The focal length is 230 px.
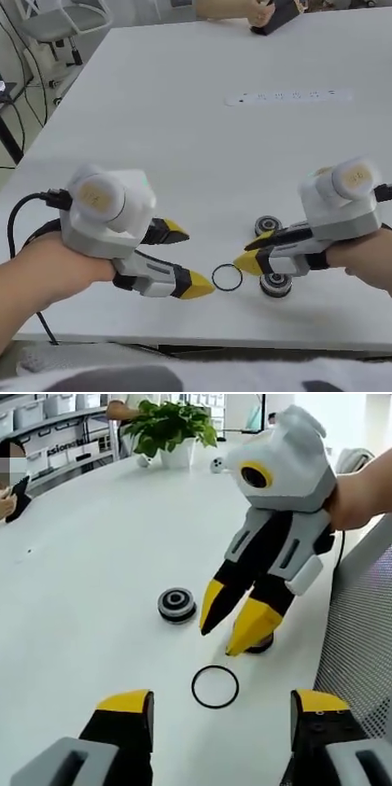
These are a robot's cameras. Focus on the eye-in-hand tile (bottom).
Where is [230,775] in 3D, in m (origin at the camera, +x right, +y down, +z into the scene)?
(0.021, 0.148, 0.136)

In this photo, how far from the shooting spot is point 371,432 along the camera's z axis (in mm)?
2786

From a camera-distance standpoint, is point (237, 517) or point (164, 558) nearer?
point (164, 558)

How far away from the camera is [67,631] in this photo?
0.838ft

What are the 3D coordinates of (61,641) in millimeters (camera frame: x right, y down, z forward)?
(-171, 63, 244)

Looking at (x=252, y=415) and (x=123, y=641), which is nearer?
(x=123, y=641)

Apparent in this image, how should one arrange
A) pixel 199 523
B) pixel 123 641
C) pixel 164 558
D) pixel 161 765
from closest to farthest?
pixel 161 765, pixel 123 641, pixel 164 558, pixel 199 523

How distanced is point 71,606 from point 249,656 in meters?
0.24

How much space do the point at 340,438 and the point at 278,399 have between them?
1.61 metres

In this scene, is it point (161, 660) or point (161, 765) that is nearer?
point (161, 765)

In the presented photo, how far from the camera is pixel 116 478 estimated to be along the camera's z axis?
30.77 inches

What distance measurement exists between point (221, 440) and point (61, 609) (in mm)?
1796

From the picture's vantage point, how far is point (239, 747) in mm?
154

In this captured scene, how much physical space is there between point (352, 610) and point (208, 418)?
0.83 meters

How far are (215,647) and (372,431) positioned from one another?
215.22 inches

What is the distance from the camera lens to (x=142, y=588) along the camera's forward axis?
0.30 metres

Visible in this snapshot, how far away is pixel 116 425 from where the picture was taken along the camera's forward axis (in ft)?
6.06

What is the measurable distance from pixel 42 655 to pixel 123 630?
11.7 cm

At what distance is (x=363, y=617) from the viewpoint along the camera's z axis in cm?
21.4

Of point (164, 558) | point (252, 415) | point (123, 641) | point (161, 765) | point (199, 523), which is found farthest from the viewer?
point (252, 415)

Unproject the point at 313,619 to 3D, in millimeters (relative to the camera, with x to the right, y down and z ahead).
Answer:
(139, 36, 245)

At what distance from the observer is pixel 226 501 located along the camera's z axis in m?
0.51

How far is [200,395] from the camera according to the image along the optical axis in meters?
2.77
